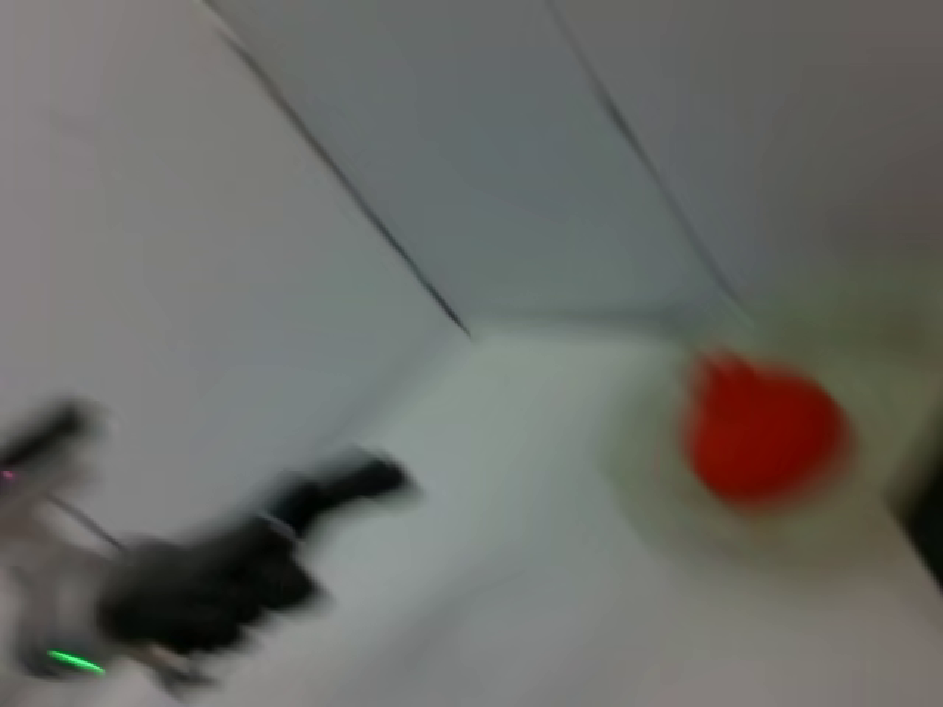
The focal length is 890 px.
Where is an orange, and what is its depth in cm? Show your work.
Location: (762, 430)
Edges: (747, 504), (781, 368)
Apparent size = sqrt((781 - 747)**2 + (504 - 368)**2) = 140 px
True size ~ 7.5 cm
Depth = focal length * true size / apparent size = 890 * 7.5 / 140 = 47.7 cm
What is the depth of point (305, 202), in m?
0.919
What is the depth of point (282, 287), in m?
0.911
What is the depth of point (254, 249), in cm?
89.4
